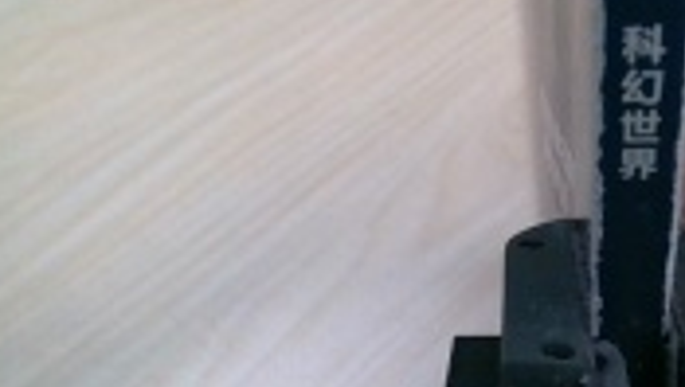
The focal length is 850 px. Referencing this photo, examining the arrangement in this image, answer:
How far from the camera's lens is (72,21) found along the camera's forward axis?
425 millimetres

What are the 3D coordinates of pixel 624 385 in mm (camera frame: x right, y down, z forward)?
(27, 19, 79)

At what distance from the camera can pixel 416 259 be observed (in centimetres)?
30.5

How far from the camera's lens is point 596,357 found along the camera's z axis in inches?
3.11

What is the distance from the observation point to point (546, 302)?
8.8cm

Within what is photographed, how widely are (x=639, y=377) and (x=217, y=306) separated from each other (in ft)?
0.757

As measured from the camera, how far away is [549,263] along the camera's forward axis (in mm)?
98

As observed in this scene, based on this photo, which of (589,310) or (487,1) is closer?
(589,310)

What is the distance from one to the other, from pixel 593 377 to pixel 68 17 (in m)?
0.391

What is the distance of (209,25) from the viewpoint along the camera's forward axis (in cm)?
41.8

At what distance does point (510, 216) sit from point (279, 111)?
0.111m

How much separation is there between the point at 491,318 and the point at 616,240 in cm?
21.5

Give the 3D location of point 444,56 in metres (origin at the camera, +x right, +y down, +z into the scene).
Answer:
(0.047, -0.062, 0.391)

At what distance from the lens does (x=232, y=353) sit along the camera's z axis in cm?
28.3

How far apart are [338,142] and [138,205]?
78 mm

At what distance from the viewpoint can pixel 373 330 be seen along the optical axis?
0.284m

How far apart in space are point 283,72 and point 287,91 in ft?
0.048

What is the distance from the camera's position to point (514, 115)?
0.358 m

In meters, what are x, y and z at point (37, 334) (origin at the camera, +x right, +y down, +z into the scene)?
(-0.095, 0.046, 0.297)
